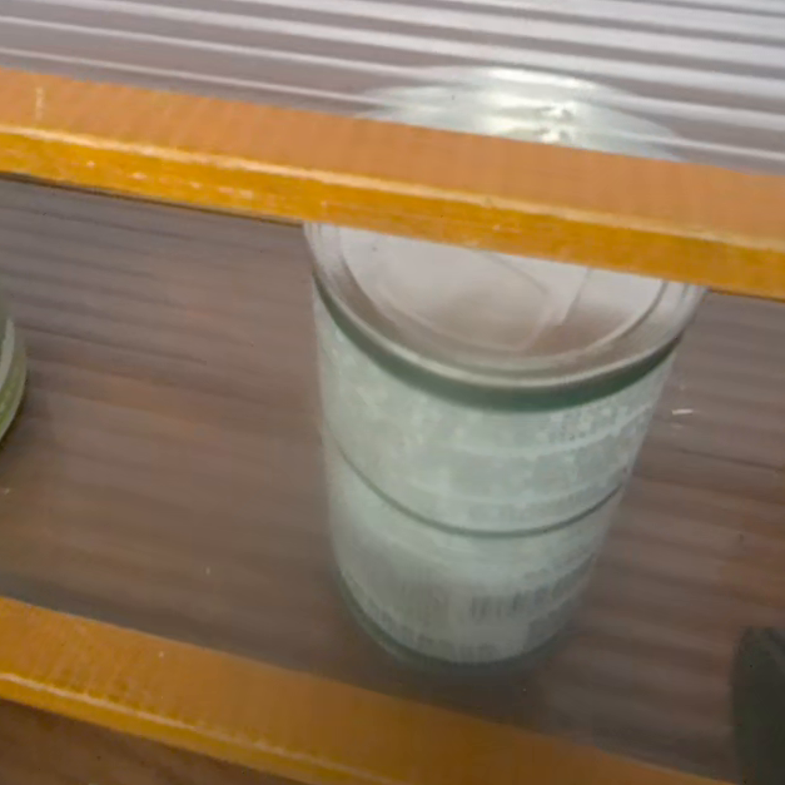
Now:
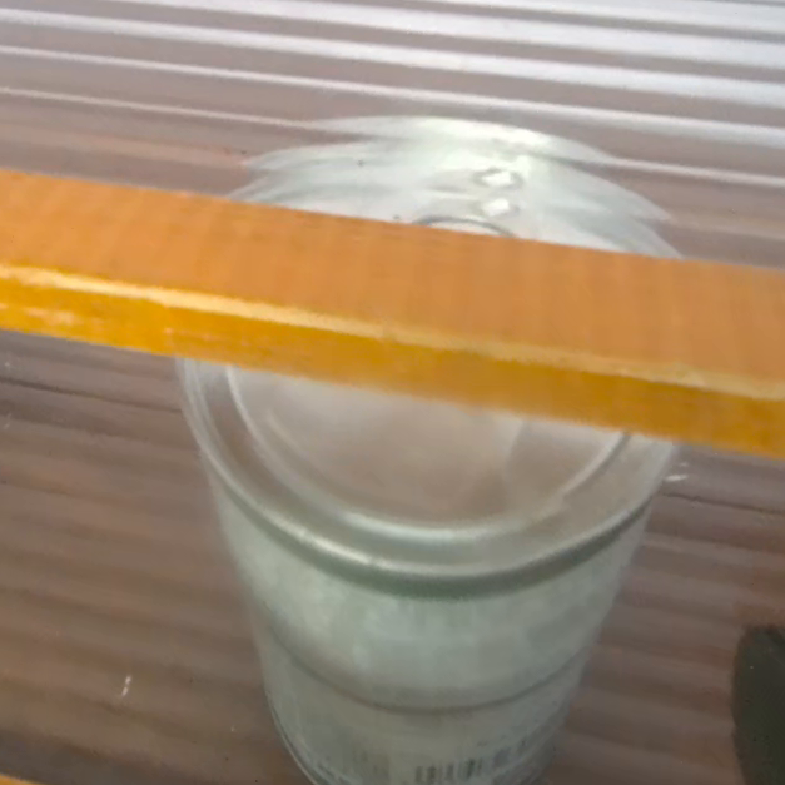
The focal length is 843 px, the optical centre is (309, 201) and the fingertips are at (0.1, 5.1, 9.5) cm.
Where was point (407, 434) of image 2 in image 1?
[485, 302]
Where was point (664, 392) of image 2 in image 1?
[686, 244]
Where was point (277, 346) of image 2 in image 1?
[406, 212]
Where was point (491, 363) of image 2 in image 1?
[563, 223]
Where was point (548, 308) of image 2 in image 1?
[603, 189]
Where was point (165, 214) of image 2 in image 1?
[313, 125]
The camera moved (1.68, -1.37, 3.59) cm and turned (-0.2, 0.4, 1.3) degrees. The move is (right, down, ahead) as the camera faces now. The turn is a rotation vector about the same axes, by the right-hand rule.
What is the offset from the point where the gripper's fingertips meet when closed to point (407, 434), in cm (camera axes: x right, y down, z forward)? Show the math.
Match in image 1: (485, 302)
Lens distortion: small
Without the rotation = (485, 302) rotated by (0.2, -0.4, -1.3) degrees = (481, 295)
Parallax in y = 295 - 434 = -139 px
Pixels from centre = 295 - 201 = 94 px
Depth = (focal length × move down - pixels from centre × move ahead) / parallax = (843 × (-1.37) - 94 × 3.59) / (-139) = (-1154.91 - 337.46) / (-139) = -1492.37 / (-139) = 10.7 cm
Right of the camera ≈ 1.2 cm
Down from the camera ≈ 2.8 cm
From the fingertips = (right, down, depth) - fingertips = (1.2, 2.8, 10.7) - (0.1, 5.1, 9.5) = (1.1, -2.3, 1.2) cm
Would closing now pinch that exact spot? no
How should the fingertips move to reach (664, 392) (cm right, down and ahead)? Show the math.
Match in image 1: (686, 244)
Lens distortion: small
Without the rotation = (686, 244) rotated by (0.2, -0.4, -1.3) degrees = (680, 232)
Parallax in y = 232 - 392 = -160 px
Pixels from centre = 232 - 201 = 31 px
Depth = (focal length × move down - pixels from centre × move ahead) / parallax = (843 × (-1.37) - 31 × 3.59) / (-160) = (-1154.91 - 111.29) / (-160) = -1266.2 / (-160) = 7.9 cm
Right of the camera = (x - centre x) × depth / focal length = (664 - 309) × 7.9 / 843 = 3.3 cm
Down from the camera = (y - centre y) × depth / focal length = (392 - 201) × 7.9 / 843 = 1.8 cm
From the fingertips = (right, down, depth) - fingertips = (3.3, 1.8, 7.9) - (0.1, 5.1, 9.5) = (3.2, -3.3, -1.6) cm
Would closing now pinch that exact spot? no
